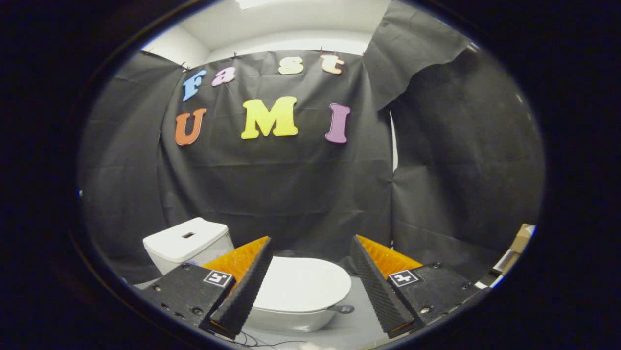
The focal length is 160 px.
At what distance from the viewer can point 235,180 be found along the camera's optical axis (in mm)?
1048

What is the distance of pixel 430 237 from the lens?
0.56 m

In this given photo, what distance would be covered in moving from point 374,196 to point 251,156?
35.76 inches

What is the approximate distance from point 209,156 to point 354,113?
112.4cm

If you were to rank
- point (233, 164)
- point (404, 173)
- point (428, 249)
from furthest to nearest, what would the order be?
point (233, 164)
point (404, 173)
point (428, 249)

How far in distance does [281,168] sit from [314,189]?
0.28 metres

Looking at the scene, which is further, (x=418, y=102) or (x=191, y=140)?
(x=191, y=140)

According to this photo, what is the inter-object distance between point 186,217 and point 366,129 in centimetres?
172.0

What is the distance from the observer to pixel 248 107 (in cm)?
98.2

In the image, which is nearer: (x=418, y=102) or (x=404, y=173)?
(x=418, y=102)

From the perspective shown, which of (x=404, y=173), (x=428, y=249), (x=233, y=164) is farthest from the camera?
(x=233, y=164)

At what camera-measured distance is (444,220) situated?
488 mm

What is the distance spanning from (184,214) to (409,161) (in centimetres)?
183.9

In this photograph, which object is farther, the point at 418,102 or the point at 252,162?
the point at 252,162

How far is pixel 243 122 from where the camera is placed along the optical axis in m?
1.00

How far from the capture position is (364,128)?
3.222 ft

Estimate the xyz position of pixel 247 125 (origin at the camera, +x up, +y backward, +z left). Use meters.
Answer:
(0.402, -0.998, 0.442)

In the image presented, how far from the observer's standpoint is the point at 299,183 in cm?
106.6

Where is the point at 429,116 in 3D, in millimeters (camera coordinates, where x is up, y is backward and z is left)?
(309, -515, -544)

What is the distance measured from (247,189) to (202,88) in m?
1.17

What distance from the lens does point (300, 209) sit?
1.09 m

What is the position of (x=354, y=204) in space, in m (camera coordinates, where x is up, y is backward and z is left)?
(-0.238, -1.079, -0.314)

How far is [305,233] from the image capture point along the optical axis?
1116 mm
